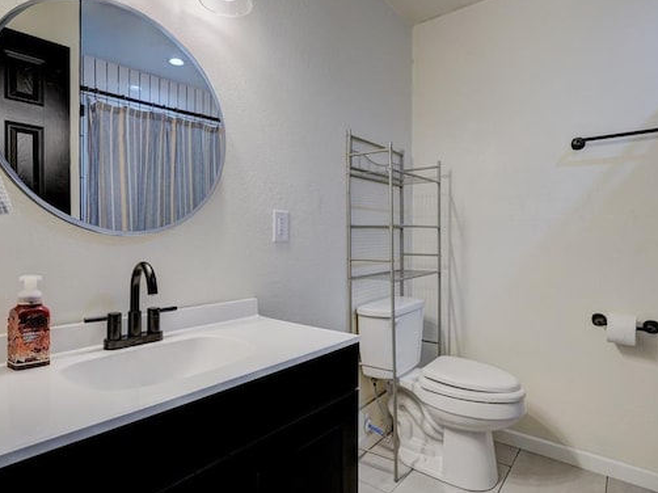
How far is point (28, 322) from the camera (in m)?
0.83
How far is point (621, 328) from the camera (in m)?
1.70
